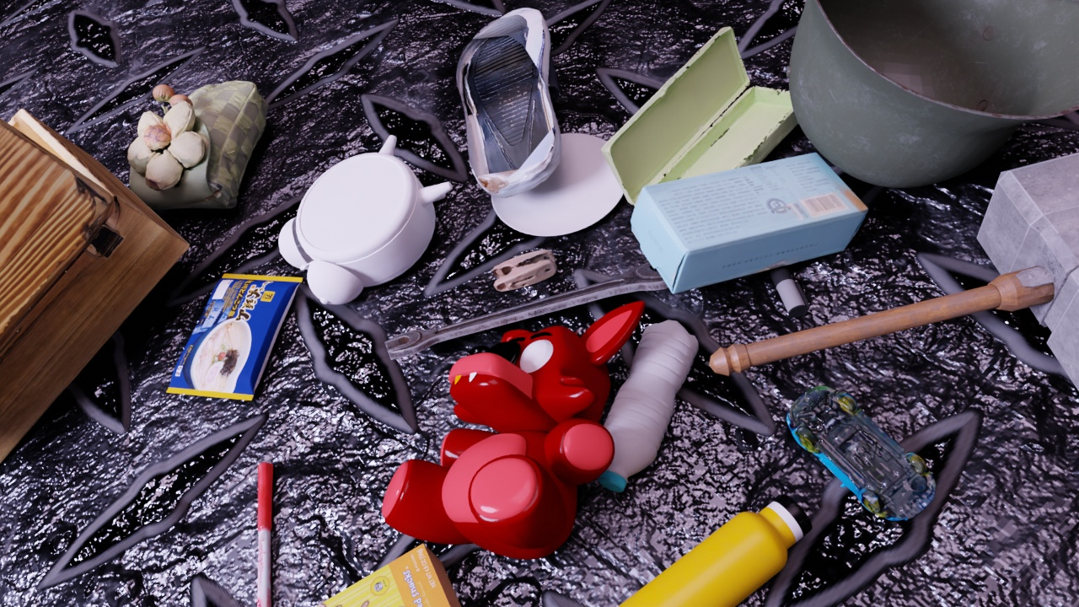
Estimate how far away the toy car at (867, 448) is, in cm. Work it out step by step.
Endpoints: (801, 395), (923, 510)
True span ≈ 11.5 cm
Span in the image = √((923 - 801)² + (510 - 395)²) = 168 px
Focal length ≈ 770 px
Distance = focal length · true span / span in the image = 770 · 11.5 / 168 = 52.7 cm
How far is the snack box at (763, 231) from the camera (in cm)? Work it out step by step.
Endpoints: (640, 249), (856, 195)
True span ≈ 17.9 cm
Span in the image = √((856 - 640)² + (249 - 195)²) = 223 px
Distance = focal length · true span / span in the image = 770 · 17.9 / 223 = 61.8 cm
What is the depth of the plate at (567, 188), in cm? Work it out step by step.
Endpoints: (507, 226), (604, 140)
True span ≈ 12.6 cm
Span in the image = √((604 - 507)² + (226 - 140)²) = 130 px
Distance = focal length · true span / span in the image = 770 · 12.6 / 130 = 74.6 cm
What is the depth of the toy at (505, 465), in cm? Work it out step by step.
Endpoints: (635, 302), (498, 555)
True span ≈ 20.7 cm
Span in the image = √((635 - 498)² + (555 - 302)²) = 288 px
Distance = focal length · true span / span in the image = 770 · 20.7 / 288 = 55.3 cm
